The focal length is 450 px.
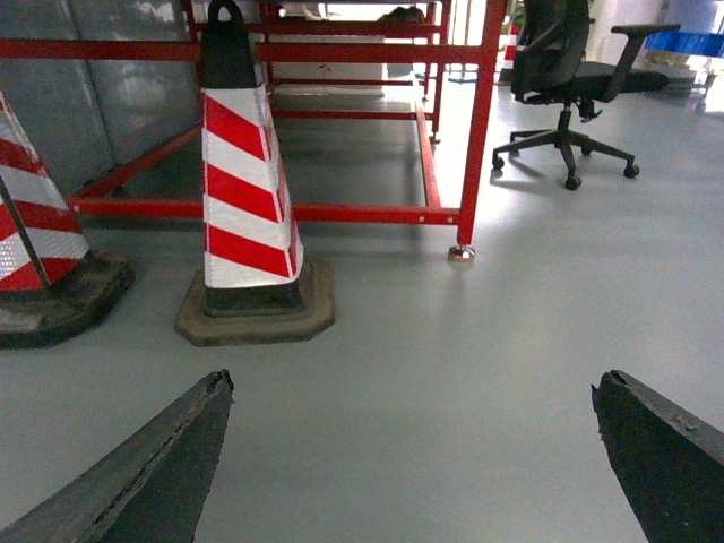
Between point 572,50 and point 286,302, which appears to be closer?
point 286,302

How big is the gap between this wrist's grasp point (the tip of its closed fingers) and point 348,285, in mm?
1117

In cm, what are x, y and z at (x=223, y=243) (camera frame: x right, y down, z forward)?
(-31.6, -7.9, 97.3)

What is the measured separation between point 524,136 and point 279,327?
1.841 m

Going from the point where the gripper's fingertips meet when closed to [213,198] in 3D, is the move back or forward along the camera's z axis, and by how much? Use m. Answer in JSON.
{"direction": "forward", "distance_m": 0.833}

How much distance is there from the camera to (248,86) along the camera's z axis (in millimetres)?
858

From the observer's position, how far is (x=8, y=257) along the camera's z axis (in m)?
0.960

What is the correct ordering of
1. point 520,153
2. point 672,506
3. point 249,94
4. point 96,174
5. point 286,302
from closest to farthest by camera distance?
point 672,506, point 249,94, point 286,302, point 96,174, point 520,153

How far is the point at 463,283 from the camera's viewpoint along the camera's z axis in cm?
123.0

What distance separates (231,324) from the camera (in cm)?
101.4

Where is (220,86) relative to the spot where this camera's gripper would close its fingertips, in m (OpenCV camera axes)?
(-0.293, -0.389, 0.751)

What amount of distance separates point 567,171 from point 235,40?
172.0cm

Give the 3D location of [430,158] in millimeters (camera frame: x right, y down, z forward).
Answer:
(231, -467, 1740)

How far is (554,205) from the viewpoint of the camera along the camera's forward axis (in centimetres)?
172.4

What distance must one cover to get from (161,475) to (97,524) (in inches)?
0.52

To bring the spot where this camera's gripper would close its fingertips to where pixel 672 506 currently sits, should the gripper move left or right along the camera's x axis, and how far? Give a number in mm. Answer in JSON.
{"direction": "right", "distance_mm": 42}

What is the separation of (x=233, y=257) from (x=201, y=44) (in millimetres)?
416

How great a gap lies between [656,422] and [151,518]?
0.088 metres

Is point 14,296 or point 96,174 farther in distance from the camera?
point 96,174

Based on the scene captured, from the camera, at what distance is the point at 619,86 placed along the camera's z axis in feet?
5.746

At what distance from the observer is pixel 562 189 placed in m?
1.877

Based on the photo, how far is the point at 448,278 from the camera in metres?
1.254

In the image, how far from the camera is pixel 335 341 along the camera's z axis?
1.018 meters

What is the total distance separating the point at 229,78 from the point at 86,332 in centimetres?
65.9

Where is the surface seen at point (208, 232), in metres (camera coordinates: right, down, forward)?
(-0.343, -0.102, 0.961)

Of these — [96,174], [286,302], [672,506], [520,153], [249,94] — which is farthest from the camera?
[520,153]

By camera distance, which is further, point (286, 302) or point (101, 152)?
point (101, 152)
